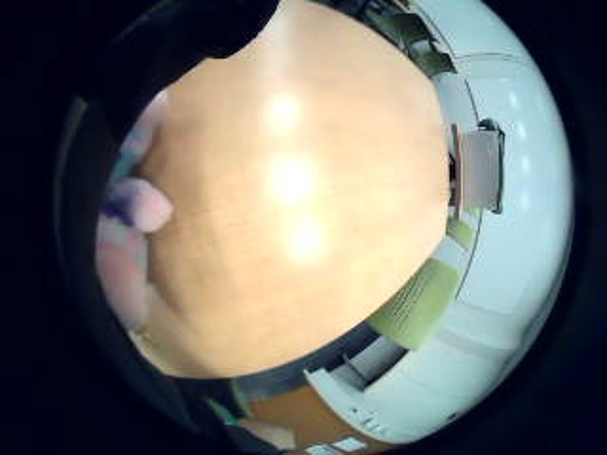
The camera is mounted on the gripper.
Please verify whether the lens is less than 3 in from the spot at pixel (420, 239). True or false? False.
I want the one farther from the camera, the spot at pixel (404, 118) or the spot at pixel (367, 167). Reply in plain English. The spot at pixel (404, 118).
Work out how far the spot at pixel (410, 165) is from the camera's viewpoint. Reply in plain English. The spot at pixel (410, 165) sits about 6.0 in away.
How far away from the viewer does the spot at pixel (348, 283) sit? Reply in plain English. Around 5.0 in.
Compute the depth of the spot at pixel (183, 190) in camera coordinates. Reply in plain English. Maybe 2.3 in.
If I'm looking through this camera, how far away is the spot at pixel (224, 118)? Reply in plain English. Estimated at 2.4 in.
